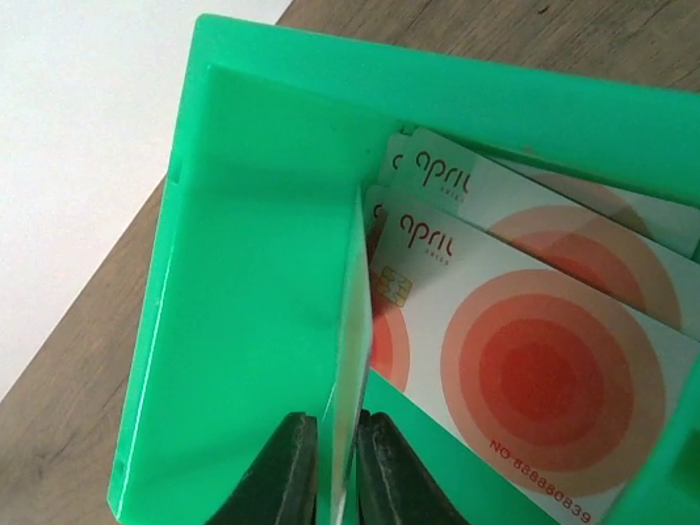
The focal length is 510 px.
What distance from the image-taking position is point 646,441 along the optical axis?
0.364ft

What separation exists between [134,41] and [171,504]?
0.564ft

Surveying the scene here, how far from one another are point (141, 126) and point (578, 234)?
0.206 metres

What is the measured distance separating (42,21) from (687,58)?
199 mm

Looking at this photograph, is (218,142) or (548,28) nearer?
(218,142)

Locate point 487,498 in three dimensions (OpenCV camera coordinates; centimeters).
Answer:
(3.9, 6.7, 14.6)

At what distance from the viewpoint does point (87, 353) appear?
35.8 cm

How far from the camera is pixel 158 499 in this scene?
15.2 cm

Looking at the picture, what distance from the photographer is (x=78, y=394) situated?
0.372 metres

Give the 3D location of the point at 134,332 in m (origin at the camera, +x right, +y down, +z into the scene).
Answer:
(-0.132, 0.043, 0.309)

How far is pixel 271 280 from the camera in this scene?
0.149 metres

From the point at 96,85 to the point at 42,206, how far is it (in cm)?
9.2

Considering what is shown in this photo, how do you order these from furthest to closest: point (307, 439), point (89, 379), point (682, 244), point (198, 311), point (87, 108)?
point (89, 379) → point (87, 108) → point (198, 311) → point (682, 244) → point (307, 439)

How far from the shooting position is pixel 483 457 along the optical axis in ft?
0.447

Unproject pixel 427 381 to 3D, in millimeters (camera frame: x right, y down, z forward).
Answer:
(22, 34, 148)

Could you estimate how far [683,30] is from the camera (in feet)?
0.391

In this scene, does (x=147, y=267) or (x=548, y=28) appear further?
(x=147, y=267)

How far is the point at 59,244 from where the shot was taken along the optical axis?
303 mm

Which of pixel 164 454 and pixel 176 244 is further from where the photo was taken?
pixel 164 454

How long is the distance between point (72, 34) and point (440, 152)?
5.75 inches

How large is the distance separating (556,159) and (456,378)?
0.091m

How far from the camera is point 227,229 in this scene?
130 mm

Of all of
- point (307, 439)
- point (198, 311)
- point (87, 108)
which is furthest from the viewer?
point (87, 108)
